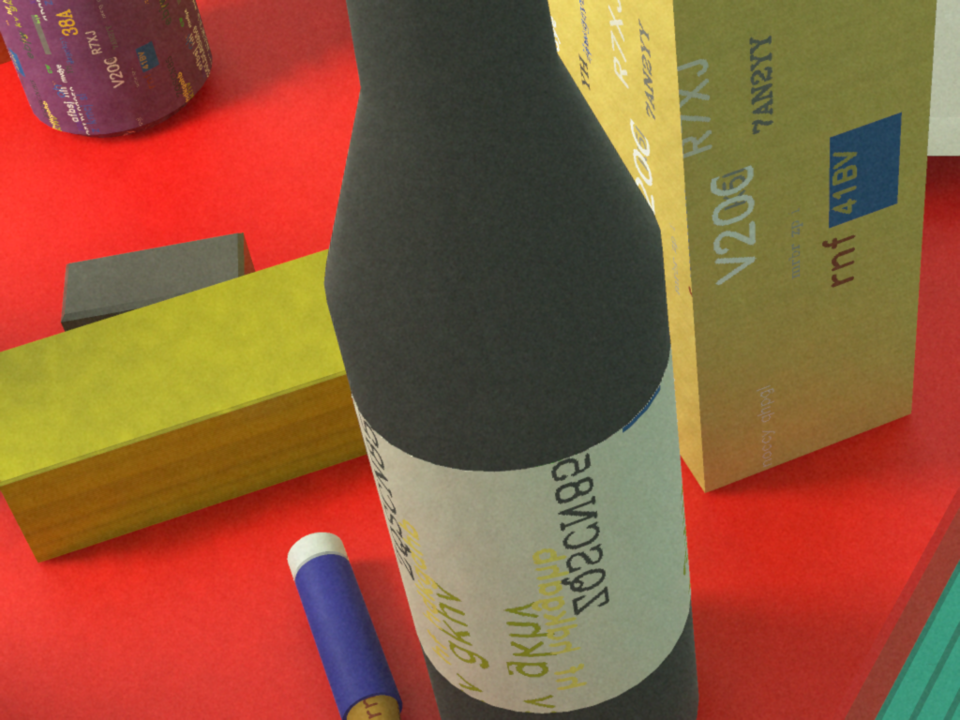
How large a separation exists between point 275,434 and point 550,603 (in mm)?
142

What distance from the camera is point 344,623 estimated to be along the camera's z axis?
40.1 centimetres

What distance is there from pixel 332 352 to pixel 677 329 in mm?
93

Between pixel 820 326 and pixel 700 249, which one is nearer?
pixel 700 249

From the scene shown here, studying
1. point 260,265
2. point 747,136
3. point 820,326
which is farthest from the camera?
point 260,265

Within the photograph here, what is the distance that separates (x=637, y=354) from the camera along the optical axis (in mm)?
290

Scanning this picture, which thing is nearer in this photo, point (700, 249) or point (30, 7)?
point (700, 249)

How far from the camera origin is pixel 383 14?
9.78 inches

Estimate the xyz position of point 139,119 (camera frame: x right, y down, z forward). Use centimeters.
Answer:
(-11.4, -8.1, 56.9)

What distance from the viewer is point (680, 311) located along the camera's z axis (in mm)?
397

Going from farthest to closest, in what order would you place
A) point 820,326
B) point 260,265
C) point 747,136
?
point 260,265, point 820,326, point 747,136

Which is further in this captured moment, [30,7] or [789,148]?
[30,7]

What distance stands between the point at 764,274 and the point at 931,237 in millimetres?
121

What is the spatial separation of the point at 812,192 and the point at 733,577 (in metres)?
0.098

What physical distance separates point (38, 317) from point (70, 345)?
0.215 ft

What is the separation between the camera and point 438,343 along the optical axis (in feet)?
0.907

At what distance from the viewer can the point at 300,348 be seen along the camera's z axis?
1.457 ft

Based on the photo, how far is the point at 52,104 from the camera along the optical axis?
56.7 centimetres

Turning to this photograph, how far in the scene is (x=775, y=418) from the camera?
1.387 ft

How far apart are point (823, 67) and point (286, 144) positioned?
0.817 ft

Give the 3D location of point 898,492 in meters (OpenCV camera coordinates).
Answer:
(0.105, 0.033, 0.425)

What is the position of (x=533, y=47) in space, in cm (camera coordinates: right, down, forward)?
(0.8, -4.7, 25.7)

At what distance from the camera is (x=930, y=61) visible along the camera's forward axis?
14.31 inches
